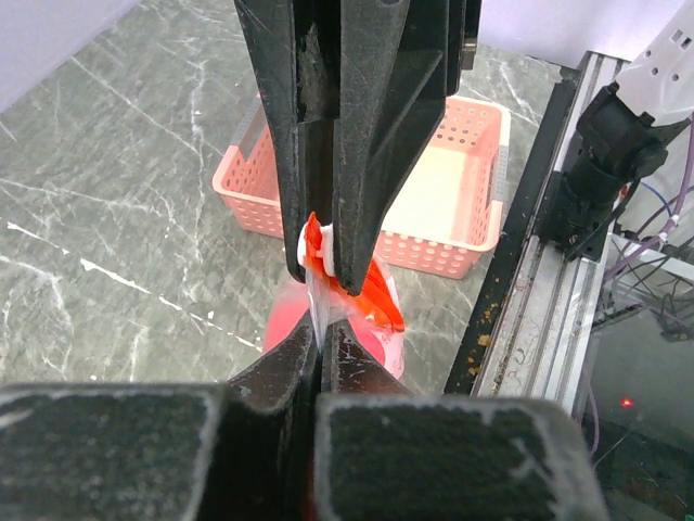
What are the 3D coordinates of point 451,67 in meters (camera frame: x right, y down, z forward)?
(0.036, -0.066, 0.142)

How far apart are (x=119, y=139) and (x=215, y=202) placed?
183 mm

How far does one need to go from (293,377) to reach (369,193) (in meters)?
0.06

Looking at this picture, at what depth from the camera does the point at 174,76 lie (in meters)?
0.64

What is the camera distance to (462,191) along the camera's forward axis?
54.0cm

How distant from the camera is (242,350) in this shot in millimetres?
441

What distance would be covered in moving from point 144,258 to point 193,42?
0.40 m

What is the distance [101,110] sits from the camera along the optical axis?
0.61 m

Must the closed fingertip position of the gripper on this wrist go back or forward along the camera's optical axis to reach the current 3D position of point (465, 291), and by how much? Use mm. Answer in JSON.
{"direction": "forward", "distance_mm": 326}

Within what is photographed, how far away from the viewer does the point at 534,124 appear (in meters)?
0.61

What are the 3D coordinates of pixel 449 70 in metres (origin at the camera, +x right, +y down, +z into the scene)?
(0.035, -0.065, 0.142)

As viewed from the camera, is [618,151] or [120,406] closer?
[120,406]

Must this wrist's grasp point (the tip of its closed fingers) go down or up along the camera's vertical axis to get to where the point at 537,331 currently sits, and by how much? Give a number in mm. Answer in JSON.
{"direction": "down", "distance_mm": 54}

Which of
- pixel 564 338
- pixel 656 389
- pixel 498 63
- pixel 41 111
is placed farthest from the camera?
pixel 498 63

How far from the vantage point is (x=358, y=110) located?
10.5cm

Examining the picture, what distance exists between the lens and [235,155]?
461mm

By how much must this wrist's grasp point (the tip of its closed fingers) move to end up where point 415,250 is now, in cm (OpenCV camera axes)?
(7.0, -3.2, 28.7)

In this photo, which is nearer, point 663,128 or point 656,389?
point 663,128

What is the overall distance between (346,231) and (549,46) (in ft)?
2.49

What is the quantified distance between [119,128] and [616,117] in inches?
24.10

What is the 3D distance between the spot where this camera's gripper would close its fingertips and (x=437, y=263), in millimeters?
320

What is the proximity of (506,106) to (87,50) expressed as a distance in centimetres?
66.3

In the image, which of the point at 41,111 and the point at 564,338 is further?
the point at 41,111

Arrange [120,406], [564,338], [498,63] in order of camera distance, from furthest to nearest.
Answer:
[498,63] > [564,338] > [120,406]

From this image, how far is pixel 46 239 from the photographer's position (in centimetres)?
50.3

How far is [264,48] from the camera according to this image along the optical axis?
0.11 metres

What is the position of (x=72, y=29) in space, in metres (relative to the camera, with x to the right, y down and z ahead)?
(-0.426, -0.363, 0.653)
